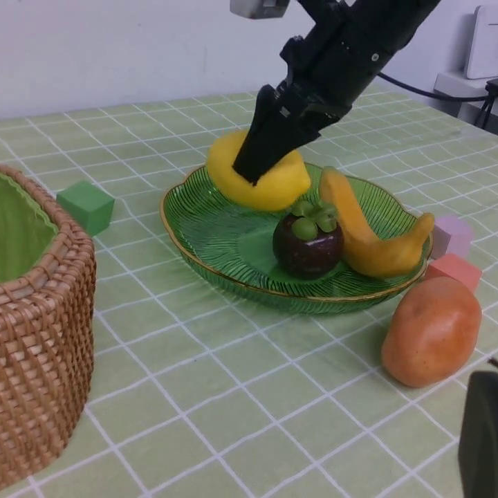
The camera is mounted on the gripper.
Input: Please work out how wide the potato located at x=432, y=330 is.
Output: roughly 6.0 centimeters
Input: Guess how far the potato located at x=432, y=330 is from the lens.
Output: roughly 42.4 centimeters
